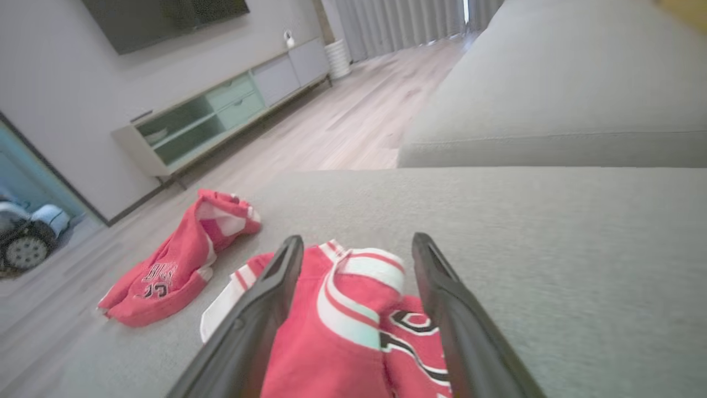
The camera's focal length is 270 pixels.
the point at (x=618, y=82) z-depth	41 centimeters
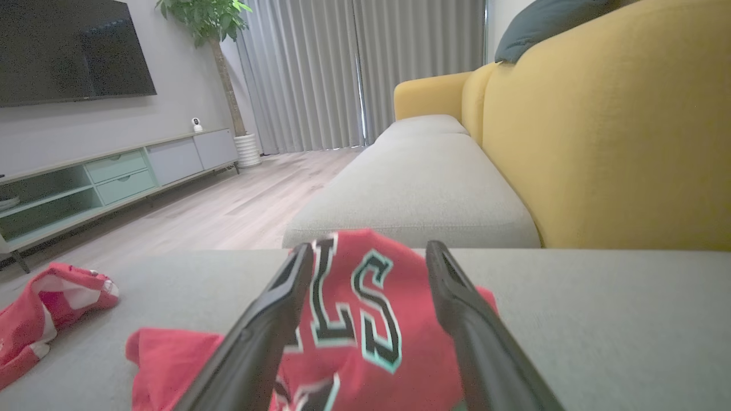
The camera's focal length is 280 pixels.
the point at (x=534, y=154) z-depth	62 centimeters
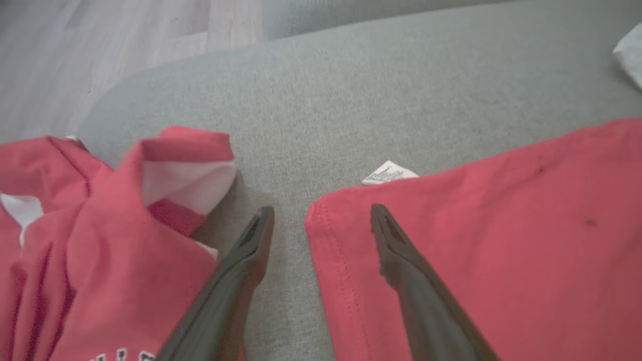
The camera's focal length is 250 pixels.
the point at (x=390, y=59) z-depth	22 centimeters
